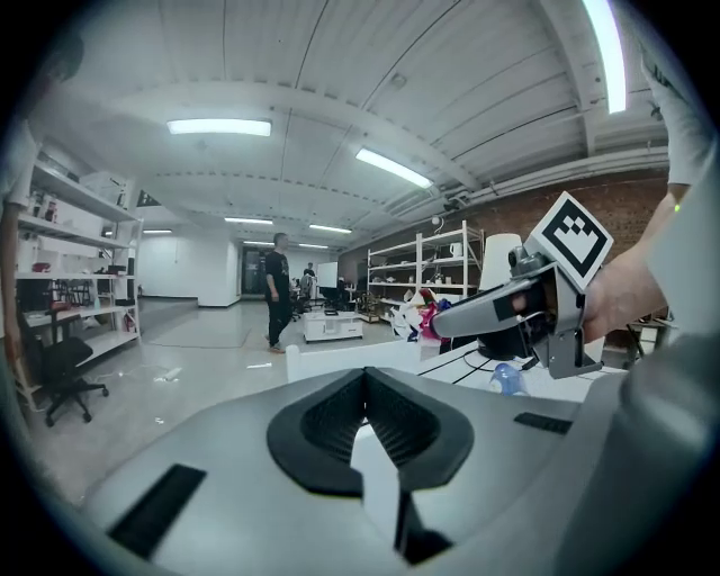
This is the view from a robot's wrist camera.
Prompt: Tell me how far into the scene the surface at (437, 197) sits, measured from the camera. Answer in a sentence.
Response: Relative to the camera, the surface at (437, 197) sits at a depth of 2.765 meters.

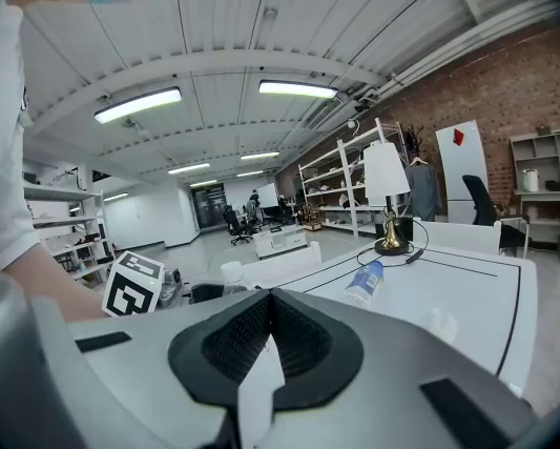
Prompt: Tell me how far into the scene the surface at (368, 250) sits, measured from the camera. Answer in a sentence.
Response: Relative to the camera, the surface at (368, 250) sits at a depth of 0.583 meters.

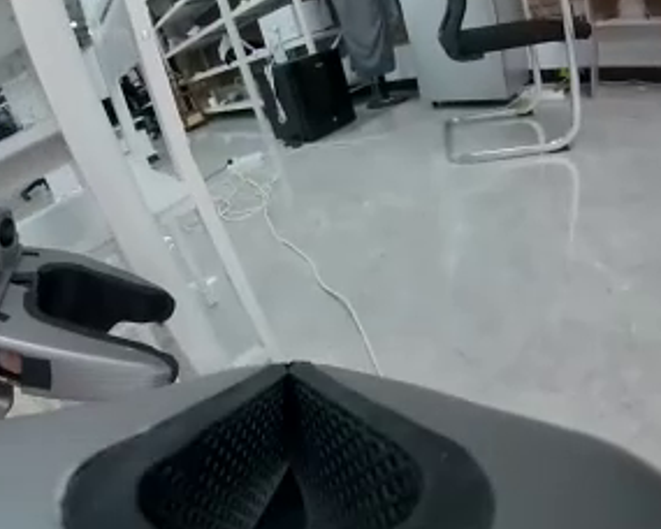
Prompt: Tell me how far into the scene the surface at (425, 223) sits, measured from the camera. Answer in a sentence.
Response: Relative to the camera, the surface at (425, 223) sits at a depth of 1.008 meters.

